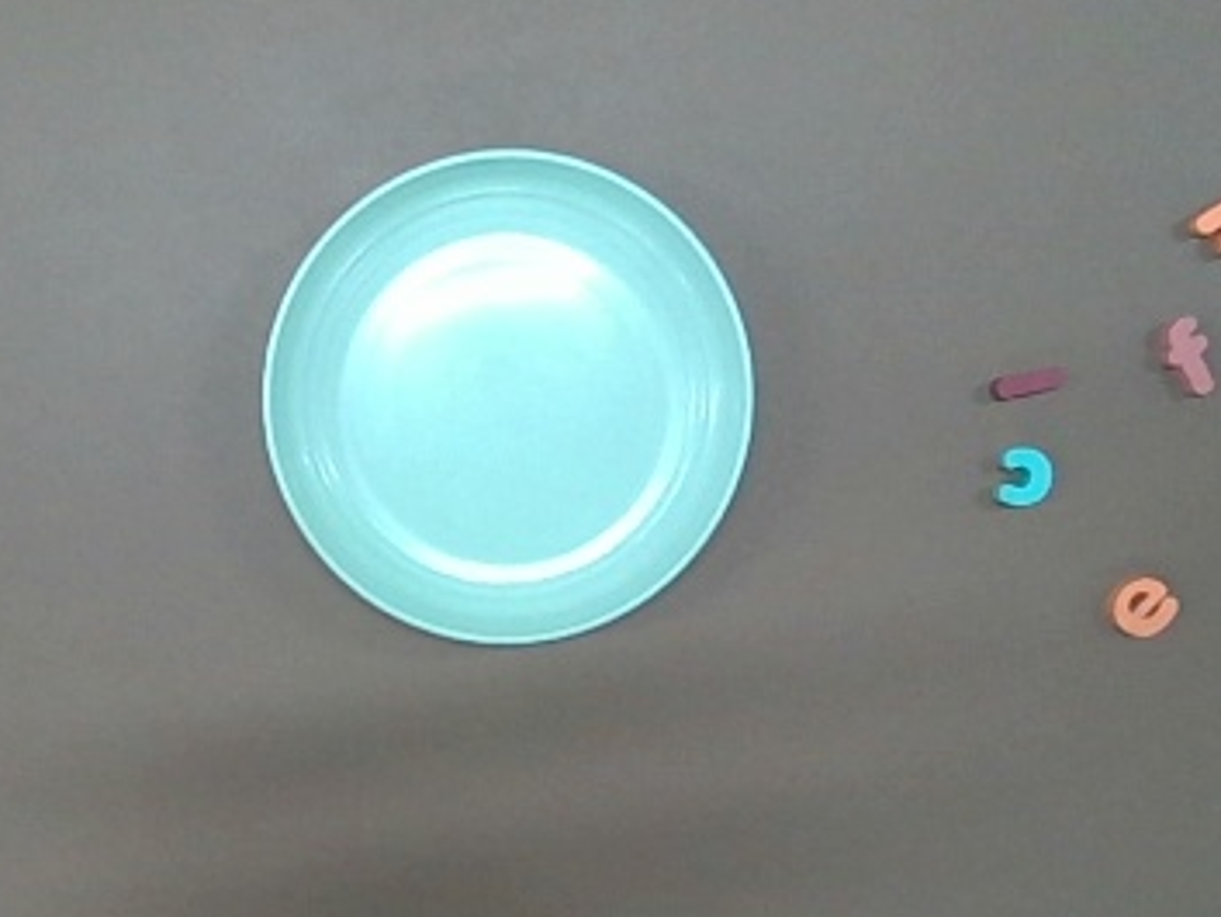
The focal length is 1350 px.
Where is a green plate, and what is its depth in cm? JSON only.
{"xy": [510, 358], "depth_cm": 55.6}
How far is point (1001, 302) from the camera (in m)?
0.556
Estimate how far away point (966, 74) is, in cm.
54.3
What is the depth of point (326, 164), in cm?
55.1
